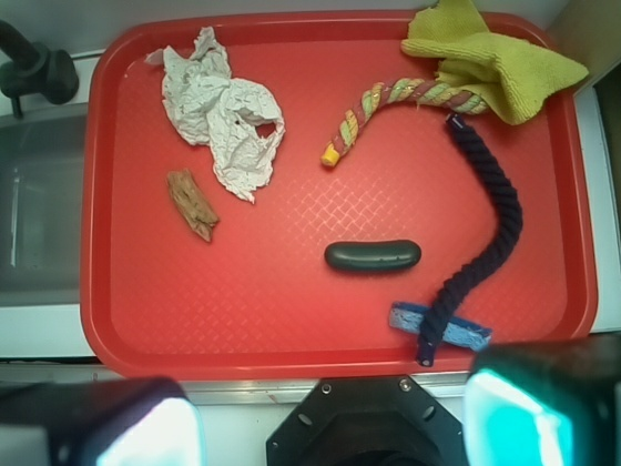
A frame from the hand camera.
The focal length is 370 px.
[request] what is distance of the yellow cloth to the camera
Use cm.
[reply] 27.1 cm
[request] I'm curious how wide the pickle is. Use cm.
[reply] 2.3 cm
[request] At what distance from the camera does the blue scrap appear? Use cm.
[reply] 27.8 cm
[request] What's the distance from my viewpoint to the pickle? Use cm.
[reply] 28.2 cm
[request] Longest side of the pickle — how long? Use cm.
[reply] 7.4 cm
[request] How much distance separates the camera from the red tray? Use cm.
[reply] 29.0 cm
